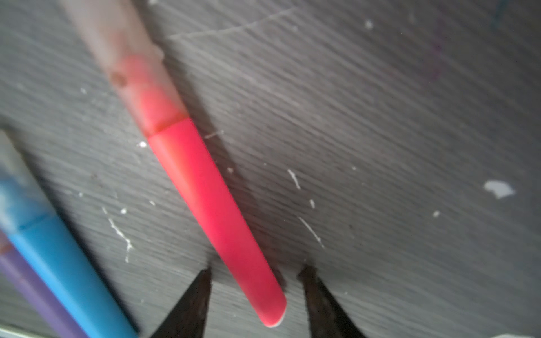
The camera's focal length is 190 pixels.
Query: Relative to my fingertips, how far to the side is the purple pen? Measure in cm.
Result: 10.6 cm left
